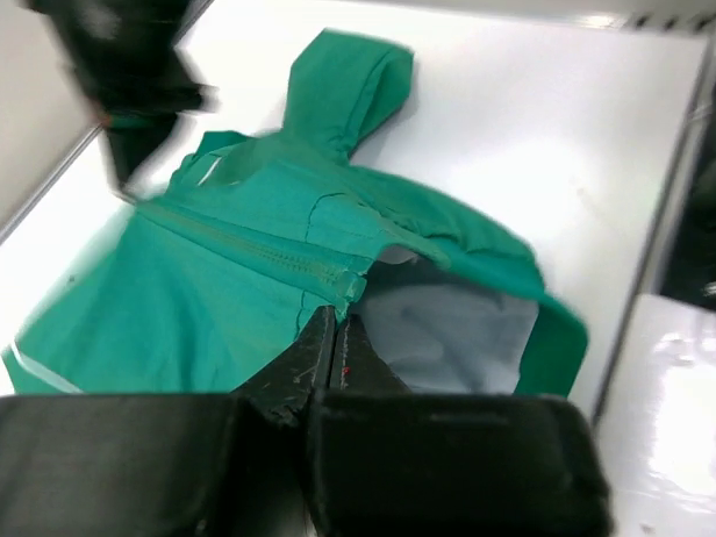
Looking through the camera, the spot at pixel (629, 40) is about 51.1 centimetres away.
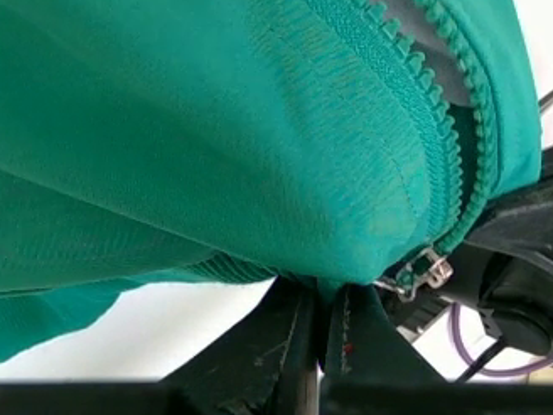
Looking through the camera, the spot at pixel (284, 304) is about 11.4 centimetres away.
